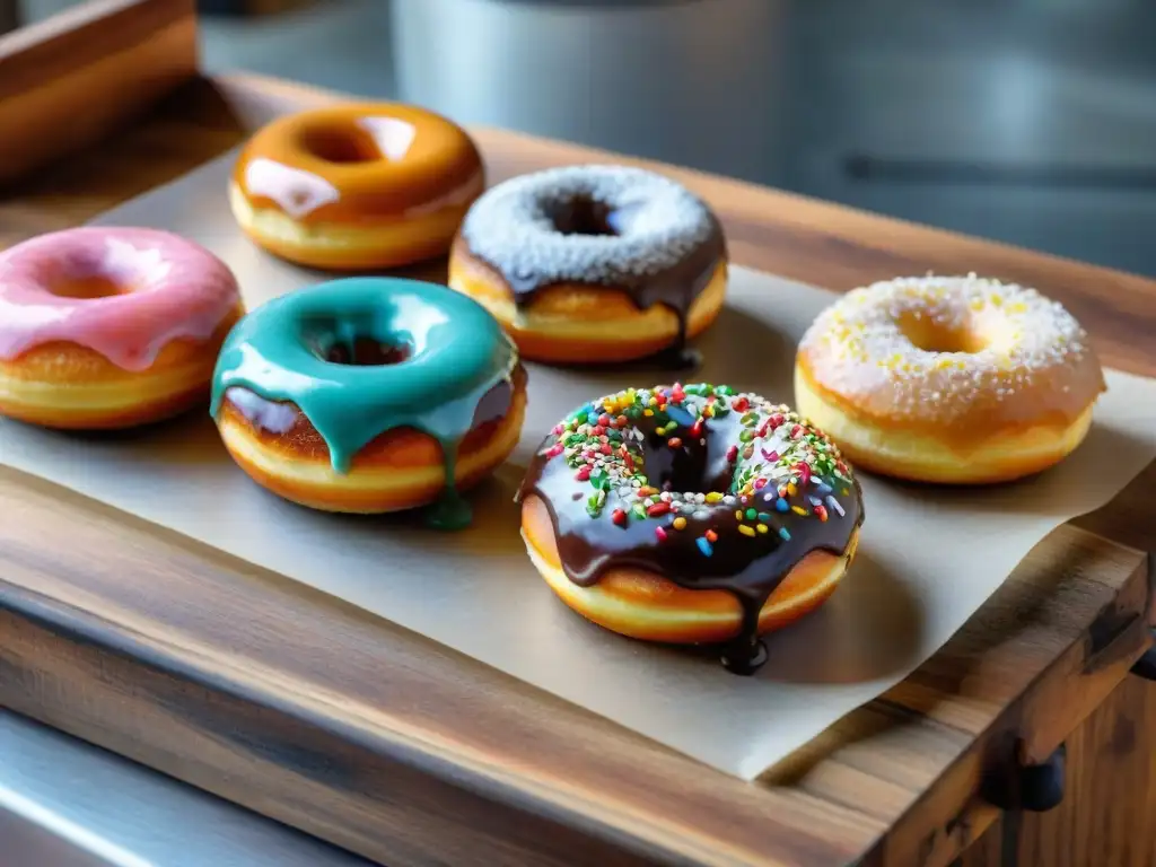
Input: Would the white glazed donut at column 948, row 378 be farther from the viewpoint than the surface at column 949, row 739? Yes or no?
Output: Yes.
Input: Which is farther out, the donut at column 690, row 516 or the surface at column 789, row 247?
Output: The surface at column 789, row 247, I'd say.
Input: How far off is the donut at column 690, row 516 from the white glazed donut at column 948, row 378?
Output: Around 10.8 cm, point to point.
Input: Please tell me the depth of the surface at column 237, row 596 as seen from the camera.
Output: I'd estimate 63.6 cm.
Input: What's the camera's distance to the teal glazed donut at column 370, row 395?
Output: About 66.4 cm from the camera.
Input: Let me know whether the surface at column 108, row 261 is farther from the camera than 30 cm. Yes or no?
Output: Yes.
